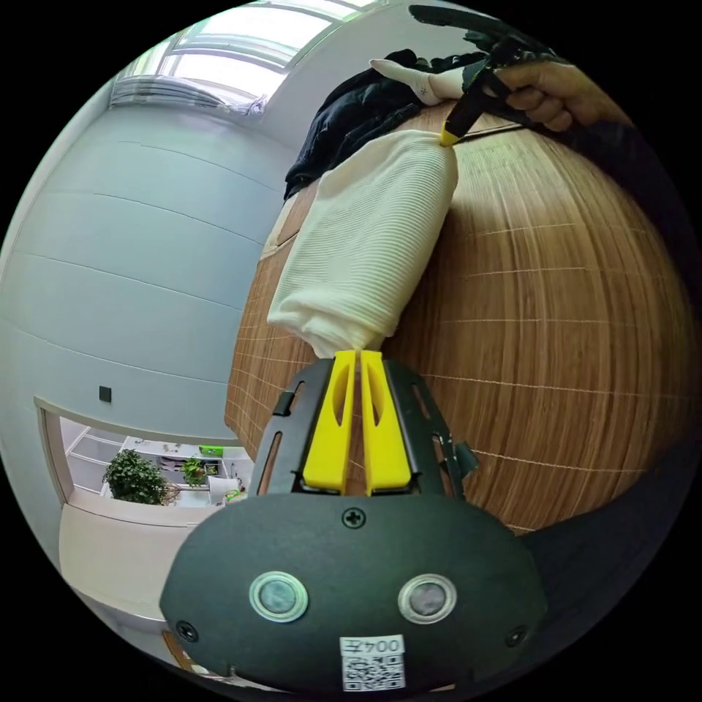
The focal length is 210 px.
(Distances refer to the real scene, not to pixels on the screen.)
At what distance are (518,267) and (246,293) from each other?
93.45 inches

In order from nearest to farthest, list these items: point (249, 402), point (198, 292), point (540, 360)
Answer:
point (540, 360) < point (249, 402) < point (198, 292)

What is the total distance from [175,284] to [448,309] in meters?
2.475

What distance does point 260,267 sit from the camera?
1283 millimetres

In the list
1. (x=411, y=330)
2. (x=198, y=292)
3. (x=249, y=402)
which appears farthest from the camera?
(x=198, y=292)

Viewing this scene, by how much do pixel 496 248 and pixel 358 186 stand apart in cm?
34.1

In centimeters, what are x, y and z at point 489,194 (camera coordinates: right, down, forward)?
(29.7, -36.4, 31.1)

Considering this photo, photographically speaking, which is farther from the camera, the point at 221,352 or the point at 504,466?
the point at 221,352

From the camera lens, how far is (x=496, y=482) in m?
0.248

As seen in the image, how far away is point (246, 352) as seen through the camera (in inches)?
45.34

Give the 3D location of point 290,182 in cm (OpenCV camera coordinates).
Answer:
(-54.1, -145.4, 129.2)

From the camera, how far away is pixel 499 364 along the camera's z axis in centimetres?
28.7

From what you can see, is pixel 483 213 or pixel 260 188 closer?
pixel 483 213

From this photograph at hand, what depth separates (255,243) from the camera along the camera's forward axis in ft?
6.697

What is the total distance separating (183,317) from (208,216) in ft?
3.856

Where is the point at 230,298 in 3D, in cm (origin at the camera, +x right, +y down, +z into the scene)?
(-137.5, -65.3, 197.6)

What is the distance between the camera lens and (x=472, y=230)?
0.340 metres

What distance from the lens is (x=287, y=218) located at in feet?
3.938

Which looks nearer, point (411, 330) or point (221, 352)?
point (411, 330)

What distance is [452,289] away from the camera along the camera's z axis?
36.3cm

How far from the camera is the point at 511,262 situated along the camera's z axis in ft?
0.934

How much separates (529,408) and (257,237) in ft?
9.003

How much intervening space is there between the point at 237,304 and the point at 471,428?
2.396 m
